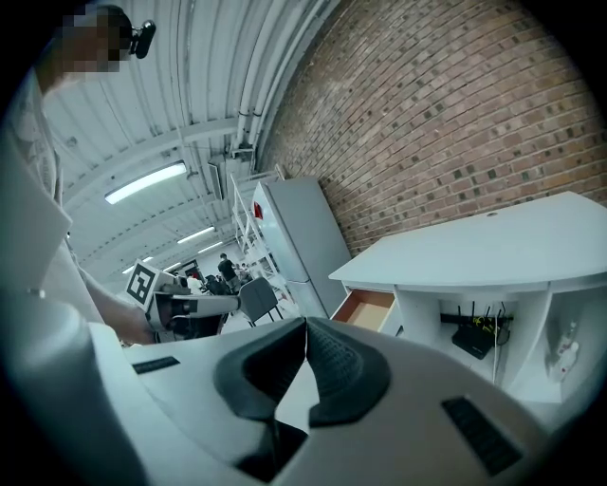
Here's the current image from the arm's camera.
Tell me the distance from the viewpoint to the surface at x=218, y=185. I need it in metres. 2.36
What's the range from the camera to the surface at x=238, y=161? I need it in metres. 2.06
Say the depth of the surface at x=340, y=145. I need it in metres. 1.01
